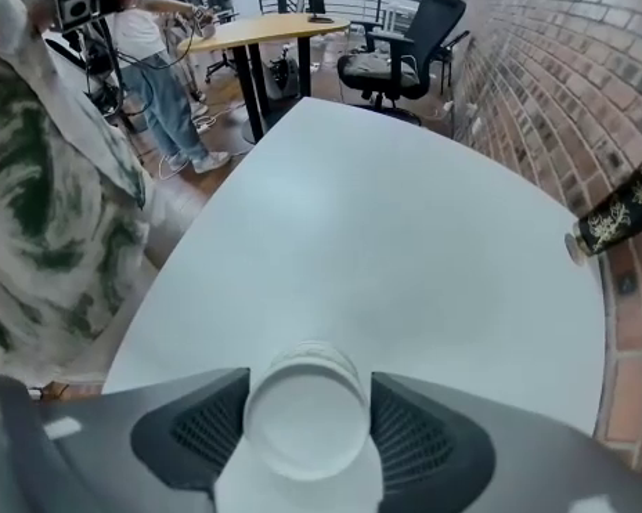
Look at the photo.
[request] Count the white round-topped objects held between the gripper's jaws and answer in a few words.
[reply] Just one.
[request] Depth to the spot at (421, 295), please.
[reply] 0.186 m.
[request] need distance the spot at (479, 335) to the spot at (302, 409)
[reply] 0.186 m.
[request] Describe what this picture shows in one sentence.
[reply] A gripper holds a white, round-topped object over a white table, with people, a yellowish table and a black office chair in the background.
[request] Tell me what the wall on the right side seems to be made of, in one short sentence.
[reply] The wall seems to be made of brick.
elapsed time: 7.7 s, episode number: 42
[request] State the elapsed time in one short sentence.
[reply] The elapsed time is 7.7 s.
